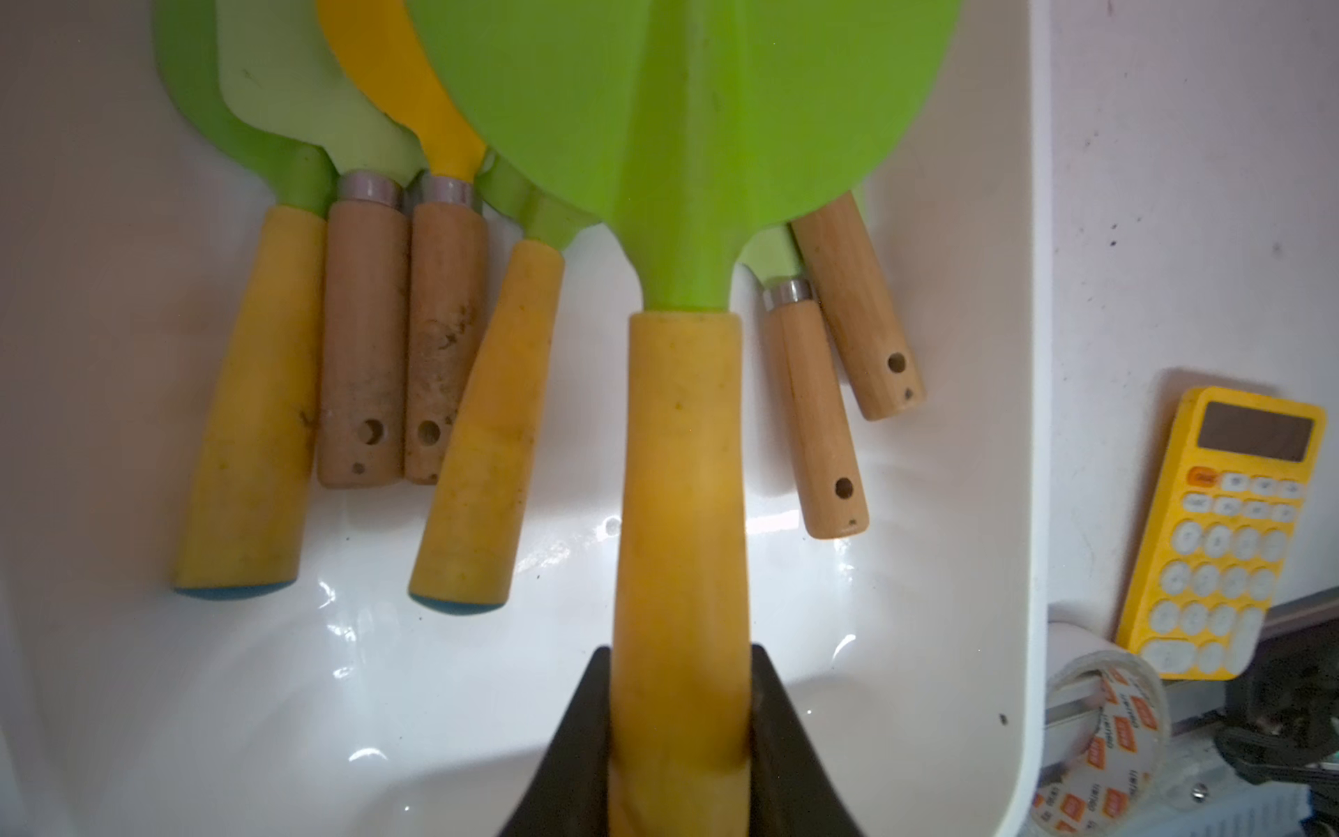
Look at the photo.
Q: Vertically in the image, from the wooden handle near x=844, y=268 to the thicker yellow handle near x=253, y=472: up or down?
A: Down
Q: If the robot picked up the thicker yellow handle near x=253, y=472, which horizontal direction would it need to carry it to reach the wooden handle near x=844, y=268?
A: Right
